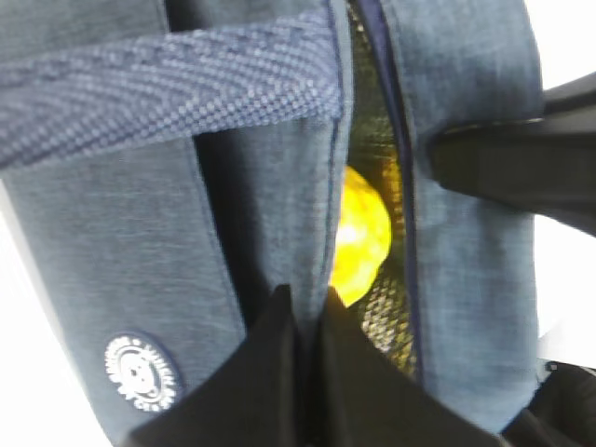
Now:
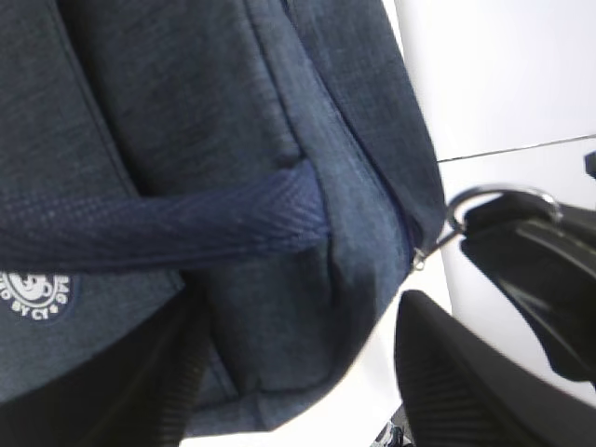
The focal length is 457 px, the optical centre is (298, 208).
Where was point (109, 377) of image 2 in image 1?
on the gripper
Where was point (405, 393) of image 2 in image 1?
on the gripper
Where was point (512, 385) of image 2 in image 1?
on the gripper
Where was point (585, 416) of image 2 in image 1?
on the gripper
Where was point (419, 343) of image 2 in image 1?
on the gripper
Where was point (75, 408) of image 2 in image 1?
on the gripper
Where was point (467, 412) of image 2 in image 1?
on the gripper
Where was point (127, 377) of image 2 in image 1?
on the gripper
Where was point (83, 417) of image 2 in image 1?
on the gripper
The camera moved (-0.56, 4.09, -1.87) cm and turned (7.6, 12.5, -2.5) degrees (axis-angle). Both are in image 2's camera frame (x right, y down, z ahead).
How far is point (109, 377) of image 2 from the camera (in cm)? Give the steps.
Match in image 1: it moves with the camera, so can't triangulate
Depth ≈ 7.4 cm
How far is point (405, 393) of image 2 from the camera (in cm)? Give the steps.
Match in image 1: it moves with the camera, so can't triangulate
Depth ≈ 11.1 cm
